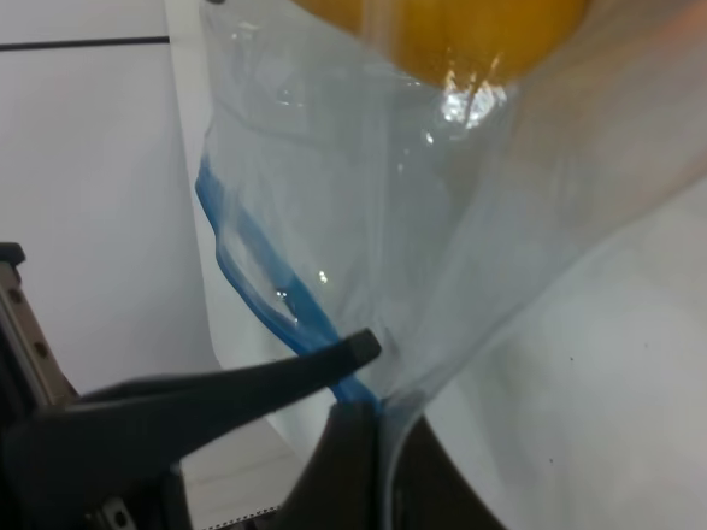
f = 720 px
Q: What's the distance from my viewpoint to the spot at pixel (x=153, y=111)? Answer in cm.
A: 70.3 centimetres or so.
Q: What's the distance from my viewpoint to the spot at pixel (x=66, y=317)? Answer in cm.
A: 72.4 centimetres or so.
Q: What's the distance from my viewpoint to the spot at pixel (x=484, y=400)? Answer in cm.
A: 29.8 centimetres or so.
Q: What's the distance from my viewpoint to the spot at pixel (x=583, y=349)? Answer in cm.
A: 24.0 centimetres or so.
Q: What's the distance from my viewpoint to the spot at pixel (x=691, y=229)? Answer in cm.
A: 19.5 centimetres or so.
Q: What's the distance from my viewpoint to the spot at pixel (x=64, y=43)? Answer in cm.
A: 65.3 centimetres or so.
